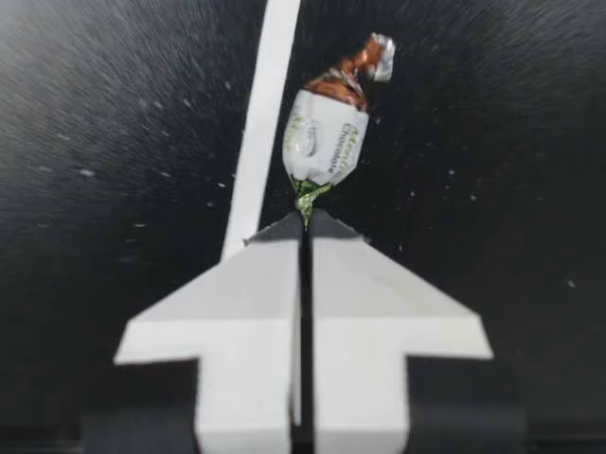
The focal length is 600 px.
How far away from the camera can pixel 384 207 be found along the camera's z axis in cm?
19.9

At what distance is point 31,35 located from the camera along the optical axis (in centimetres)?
17.4

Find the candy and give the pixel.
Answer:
(327, 136)

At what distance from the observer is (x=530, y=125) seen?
195 mm

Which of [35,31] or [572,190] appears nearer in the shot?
[35,31]

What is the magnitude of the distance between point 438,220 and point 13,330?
145mm

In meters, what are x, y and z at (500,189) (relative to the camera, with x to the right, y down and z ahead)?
(0.066, -0.015, 0.200)

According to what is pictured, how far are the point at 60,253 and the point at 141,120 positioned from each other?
2.00 inches

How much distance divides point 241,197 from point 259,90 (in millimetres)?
34

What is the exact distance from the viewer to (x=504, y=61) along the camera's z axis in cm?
18.8

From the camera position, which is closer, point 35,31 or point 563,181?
point 35,31

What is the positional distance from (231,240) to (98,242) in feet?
0.140

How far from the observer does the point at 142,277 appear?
19.7cm

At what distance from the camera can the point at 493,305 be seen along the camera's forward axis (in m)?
0.212

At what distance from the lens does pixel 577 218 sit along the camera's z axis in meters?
0.206

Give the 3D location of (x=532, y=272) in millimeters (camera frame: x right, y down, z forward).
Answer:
(81, 13, 210)

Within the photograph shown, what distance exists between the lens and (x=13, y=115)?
0.593 feet

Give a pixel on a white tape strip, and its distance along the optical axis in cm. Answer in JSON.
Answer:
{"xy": [271, 86], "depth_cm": 18.4}
